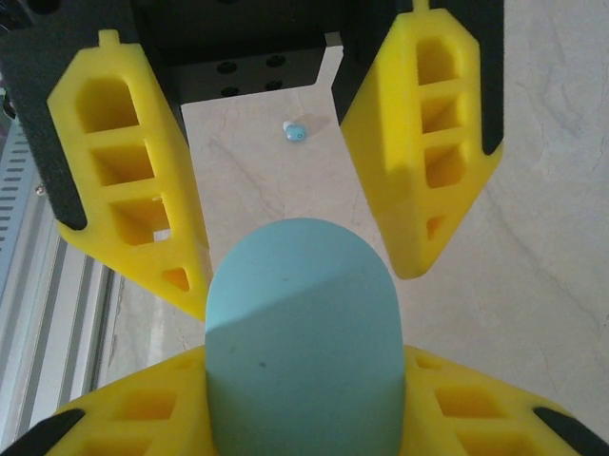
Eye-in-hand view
What's the z-distance of the case near (302, 341) from the camera?
[a] 5.4 in
[b] 1.5 in
[c] 2.9 in
[d] 0.8 in
[c]
Please tell me whether point (546, 100) or point (475, 64) is farther from the camera.
[a] point (546, 100)
[b] point (475, 64)
[a]
What's the camera's distance to point (298, 264)?
[a] 3.0 in
[b] 1.7 in
[a]
How far is point (573, 294) from where the picture was taken?
[a] 13.5 in
[b] 8.5 in
[a]
What's the distance between point (546, 100) and the case near (302, 341)?
[a] 18.5 in
[b] 8.9 in
[a]
How far from point (160, 261) is point (313, 249)?
[a] 1.3 in
[b] 0.6 in
[a]
How far does the camera sit from point (313, 249)?
[a] 5.7 in
[b] 3.0 in
[b]
